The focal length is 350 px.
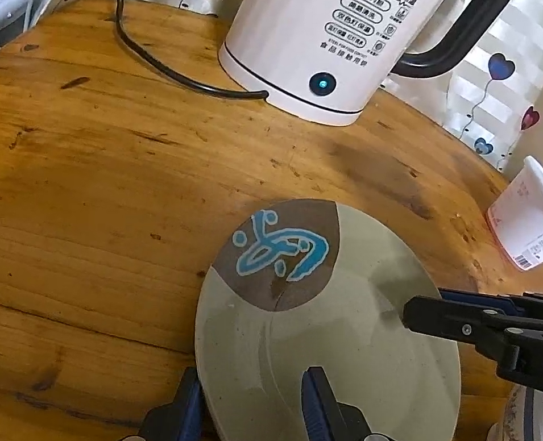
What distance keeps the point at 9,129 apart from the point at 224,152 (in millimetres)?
134

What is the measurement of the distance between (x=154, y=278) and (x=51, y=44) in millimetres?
238

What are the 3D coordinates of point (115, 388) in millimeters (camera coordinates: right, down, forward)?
(-58, 60, 109)

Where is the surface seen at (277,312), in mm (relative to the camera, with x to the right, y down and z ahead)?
(3, 38, 142)

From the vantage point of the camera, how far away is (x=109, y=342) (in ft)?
0.39

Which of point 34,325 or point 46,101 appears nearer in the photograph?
point 34,325

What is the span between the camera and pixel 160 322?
13.2cm

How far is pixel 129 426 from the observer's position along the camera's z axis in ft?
0.34

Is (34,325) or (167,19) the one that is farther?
(167,19)

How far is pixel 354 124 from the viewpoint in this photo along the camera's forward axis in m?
0.32

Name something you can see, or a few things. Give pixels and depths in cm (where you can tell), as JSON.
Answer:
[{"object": "white cup", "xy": [532, 226], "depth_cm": 29.0}, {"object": "pale grey-green plate", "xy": [310, 328], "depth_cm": 14.6}, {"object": "white electric kettle", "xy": [339, 16], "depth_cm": 21.5}, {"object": "black cord", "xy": [164, 69]}, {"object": "round wooden table", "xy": [26, 249], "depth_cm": 12.5}]

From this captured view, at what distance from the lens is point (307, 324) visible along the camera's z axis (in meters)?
0.15

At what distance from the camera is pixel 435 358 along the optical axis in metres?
0.16

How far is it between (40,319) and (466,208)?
1.242 feet

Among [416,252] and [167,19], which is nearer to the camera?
[416,252]

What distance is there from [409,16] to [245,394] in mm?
267

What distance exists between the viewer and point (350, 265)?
16.8 cm

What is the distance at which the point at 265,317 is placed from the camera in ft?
0.45
